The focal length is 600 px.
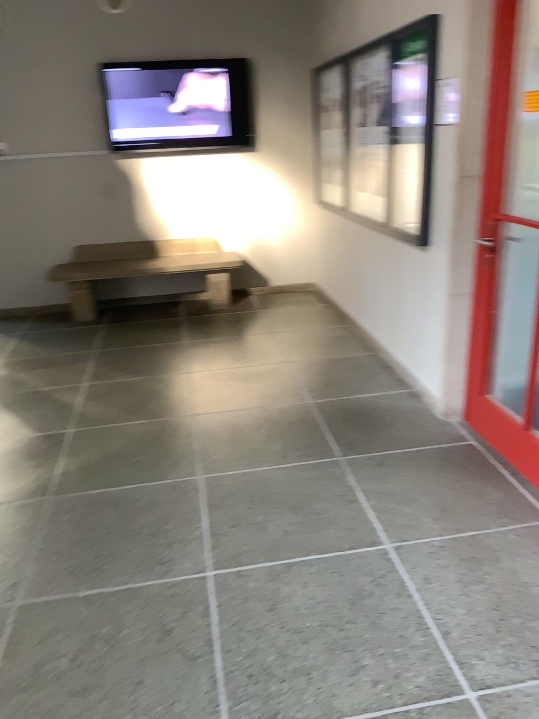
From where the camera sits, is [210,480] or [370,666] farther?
[210,480]

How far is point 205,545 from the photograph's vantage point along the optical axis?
237 centimetres

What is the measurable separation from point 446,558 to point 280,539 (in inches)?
24.9

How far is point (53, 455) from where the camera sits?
3.12 m

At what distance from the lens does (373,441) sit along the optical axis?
309cm

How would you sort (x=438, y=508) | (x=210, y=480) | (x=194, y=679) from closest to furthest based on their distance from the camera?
(x=194, y=679) < (x=438, y=508) < (x=210, y=480)

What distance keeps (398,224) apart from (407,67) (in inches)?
33.5

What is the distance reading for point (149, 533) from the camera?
2.45 metres

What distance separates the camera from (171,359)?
4344 millimetres

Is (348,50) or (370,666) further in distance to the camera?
(348,50)

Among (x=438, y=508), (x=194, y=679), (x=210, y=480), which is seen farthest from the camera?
(x=210, y=480)

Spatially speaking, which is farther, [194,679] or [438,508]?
[438,508]

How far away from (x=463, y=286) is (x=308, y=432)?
3.56 ft

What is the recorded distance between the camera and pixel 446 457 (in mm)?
2896

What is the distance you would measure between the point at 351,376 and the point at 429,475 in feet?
3.96

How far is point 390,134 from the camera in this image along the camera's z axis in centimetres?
356

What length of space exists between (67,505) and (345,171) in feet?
10.3

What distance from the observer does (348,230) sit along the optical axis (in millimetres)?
4676

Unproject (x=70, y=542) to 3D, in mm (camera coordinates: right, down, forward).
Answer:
(-811, 747, 2426)

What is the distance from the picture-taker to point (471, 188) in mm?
2719

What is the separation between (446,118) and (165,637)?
8.24 ft

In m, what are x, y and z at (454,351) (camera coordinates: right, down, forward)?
(0.95, -0.03, 3.09)

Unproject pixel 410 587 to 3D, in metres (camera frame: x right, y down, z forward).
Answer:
(0.49, 0.80, 2.10)
